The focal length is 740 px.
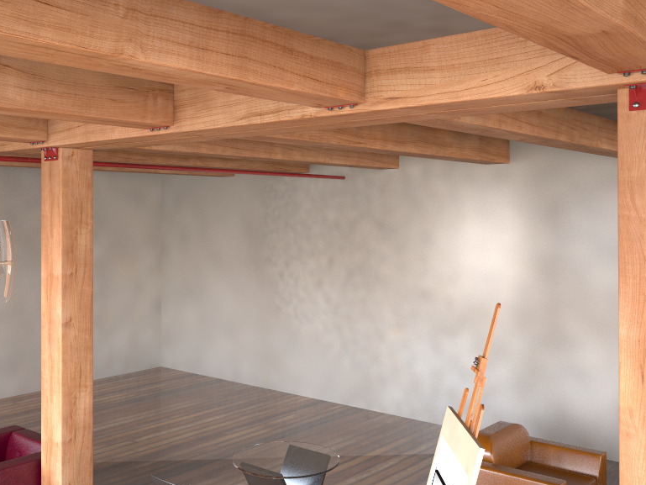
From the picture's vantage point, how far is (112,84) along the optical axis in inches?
168

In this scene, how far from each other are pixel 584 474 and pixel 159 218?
8.02 metres

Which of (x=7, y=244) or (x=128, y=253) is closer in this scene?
(x=7, y=244)

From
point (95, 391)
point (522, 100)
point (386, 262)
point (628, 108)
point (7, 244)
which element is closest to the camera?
point (7, 244)

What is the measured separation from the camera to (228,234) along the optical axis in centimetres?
1136

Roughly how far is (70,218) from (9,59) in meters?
2.14

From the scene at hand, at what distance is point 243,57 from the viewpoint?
120 inches

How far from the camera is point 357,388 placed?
32.7 feet

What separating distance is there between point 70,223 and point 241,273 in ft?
18.3

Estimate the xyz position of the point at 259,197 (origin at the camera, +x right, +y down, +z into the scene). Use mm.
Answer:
(-932, -658, 10933)

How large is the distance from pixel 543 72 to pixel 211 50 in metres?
1.40

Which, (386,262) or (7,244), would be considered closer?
(7,244)

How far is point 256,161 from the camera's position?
9.48 m

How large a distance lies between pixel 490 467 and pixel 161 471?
3.28m

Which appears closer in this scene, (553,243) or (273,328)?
(553,243)

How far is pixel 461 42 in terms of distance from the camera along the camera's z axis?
3393 mm

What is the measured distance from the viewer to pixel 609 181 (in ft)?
25.8

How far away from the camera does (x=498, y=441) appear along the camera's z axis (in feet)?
20.6

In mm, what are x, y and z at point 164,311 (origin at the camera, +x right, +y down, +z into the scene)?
(-2650, 1147, 12362)

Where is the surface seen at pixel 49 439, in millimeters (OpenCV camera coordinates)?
(-2155, 1545, 5836)

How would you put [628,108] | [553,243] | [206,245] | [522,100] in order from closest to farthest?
[628,108], [522,100], [553,243], [206,245]

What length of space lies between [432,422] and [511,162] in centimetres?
329

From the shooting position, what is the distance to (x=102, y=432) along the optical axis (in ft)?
28.6
